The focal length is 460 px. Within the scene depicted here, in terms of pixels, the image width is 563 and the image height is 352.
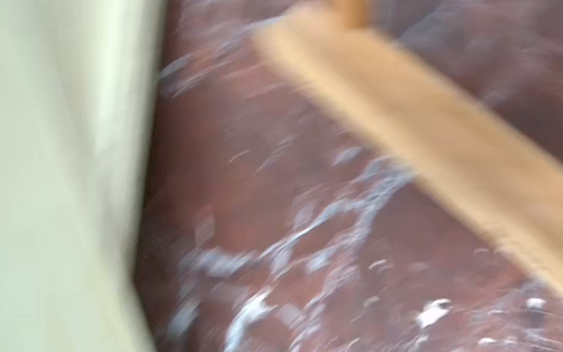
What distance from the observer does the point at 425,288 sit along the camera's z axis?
233 mm

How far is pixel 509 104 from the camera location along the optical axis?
22.0 cm

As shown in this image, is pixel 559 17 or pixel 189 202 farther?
pixel 189 202

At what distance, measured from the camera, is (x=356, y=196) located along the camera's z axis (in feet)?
0.851

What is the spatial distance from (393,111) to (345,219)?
8.3cm

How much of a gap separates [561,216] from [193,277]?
223 millimetres

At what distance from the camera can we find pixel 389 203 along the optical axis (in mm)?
248

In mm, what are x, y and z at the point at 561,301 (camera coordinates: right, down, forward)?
(132, 56, 196)

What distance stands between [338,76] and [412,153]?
0.158 ft

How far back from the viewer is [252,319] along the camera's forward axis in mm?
285

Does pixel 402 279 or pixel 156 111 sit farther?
pixel 156 111

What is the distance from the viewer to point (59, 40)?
13.56 inches

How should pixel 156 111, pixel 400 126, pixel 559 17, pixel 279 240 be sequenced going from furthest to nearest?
1. pixel 156 111
2. pixel 279 240
3. pixel 559 17
4. pixel 400 126

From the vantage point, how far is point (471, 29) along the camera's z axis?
23.5 centimetres

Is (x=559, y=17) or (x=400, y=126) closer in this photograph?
(x=400, y=126)

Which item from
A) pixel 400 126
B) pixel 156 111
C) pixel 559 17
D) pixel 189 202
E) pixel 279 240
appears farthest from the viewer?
pixel 156 111

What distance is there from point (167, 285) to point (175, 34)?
0.511 feet

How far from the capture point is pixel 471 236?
22.3 cm

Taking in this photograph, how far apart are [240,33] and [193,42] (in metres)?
0.036

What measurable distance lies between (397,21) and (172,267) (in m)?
0.199

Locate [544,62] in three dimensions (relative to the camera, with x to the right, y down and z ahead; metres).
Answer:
(0.132, -0.054, 0.212)

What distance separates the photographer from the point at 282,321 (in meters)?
0.274

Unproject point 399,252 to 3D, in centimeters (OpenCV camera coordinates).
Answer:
(6.4, 3.9, 24.2)
